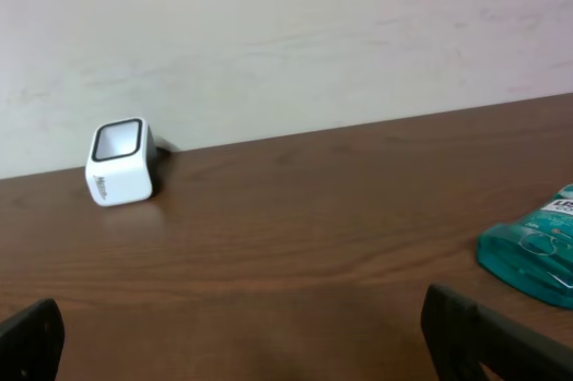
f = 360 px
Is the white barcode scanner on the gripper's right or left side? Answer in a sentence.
To reach the white barcode scanner, the hand has to go left.
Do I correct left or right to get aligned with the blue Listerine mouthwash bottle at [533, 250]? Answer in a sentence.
Horizontally, the blue Listerine mouthwash bottle at [533, 250] is offset from the gripper to the right.
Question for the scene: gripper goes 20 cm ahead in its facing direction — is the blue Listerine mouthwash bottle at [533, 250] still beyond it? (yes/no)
no
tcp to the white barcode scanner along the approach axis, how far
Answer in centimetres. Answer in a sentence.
Only counting the approach direction, the white barcode scanner is forward of the fingertip plane by 35.6 cm.
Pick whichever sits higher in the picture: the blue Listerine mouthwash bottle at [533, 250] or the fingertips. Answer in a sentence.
In the picture, the blue Listerine mouthwash bottle at [533, 250] appears higher than the fingertips.
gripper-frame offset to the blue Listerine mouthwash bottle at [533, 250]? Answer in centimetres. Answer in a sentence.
Move 22.1 cm to the right, 7.4 cm down and 15.0 cm forward.
